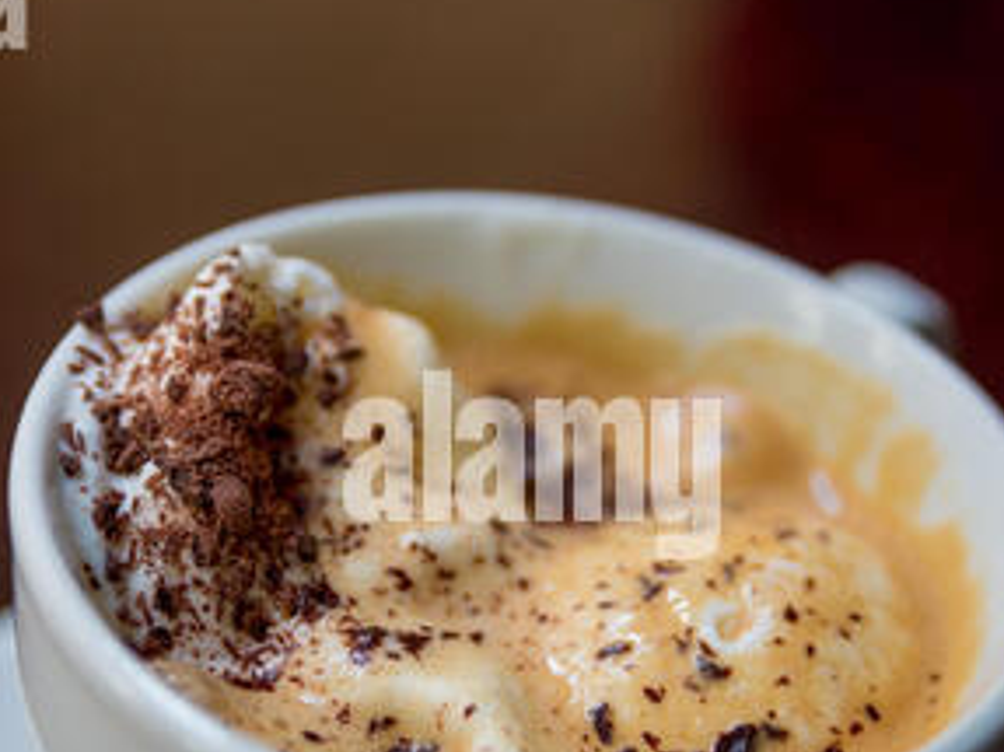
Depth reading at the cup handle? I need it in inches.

It's about 10.6 in away.

